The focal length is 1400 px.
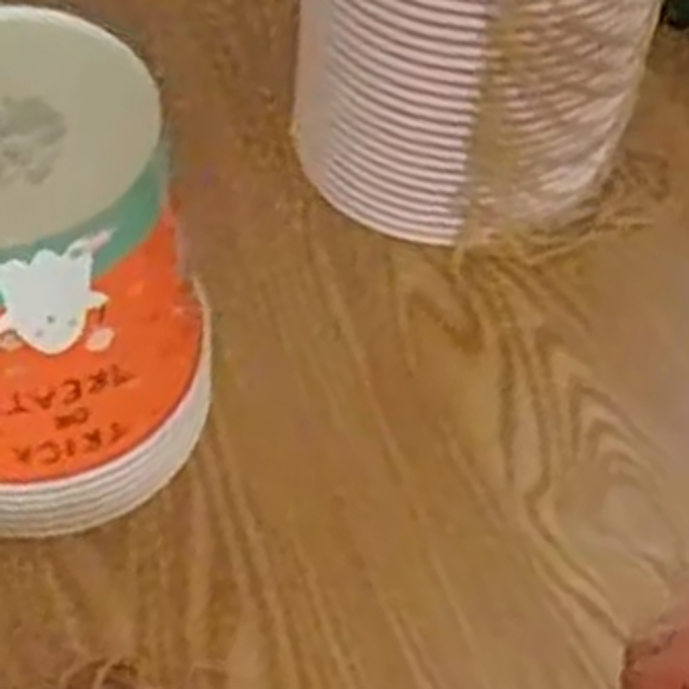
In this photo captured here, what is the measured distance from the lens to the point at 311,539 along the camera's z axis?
62.4 cm

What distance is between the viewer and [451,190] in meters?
0.694

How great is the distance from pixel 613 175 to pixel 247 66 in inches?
9.57

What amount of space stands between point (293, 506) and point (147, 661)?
101 millimetres

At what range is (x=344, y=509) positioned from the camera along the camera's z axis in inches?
24.99

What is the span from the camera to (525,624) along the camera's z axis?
607 mm

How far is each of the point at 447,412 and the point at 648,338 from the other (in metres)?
0.111

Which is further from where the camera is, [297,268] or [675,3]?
[675,3]

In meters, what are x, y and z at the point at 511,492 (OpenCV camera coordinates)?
(0.075, 0.068, 0.649)

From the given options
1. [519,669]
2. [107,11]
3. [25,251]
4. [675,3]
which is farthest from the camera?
[107,11]

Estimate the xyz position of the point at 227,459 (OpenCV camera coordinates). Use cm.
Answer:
(-5.4, 5.3, 64.3)

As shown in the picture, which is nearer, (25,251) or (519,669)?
(25,251)

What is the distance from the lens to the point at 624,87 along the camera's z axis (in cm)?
67.5

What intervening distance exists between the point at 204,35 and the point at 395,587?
0.409 m

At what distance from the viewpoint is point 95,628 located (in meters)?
0.582

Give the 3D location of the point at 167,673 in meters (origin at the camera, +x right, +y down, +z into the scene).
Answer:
(-0.073, 0.137, 0.572)

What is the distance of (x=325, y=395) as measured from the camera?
67.1 cm

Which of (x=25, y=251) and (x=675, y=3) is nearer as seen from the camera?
(x=25, y=251)

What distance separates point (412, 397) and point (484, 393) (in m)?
0.035

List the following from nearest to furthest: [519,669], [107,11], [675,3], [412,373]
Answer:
1. [519,669]
2. [412,373]
3. [675,3]
4. [107,11]

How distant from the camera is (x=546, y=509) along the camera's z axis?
646 millimetres

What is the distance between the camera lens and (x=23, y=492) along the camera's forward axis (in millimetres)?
587

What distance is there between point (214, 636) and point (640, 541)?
7.65 inches
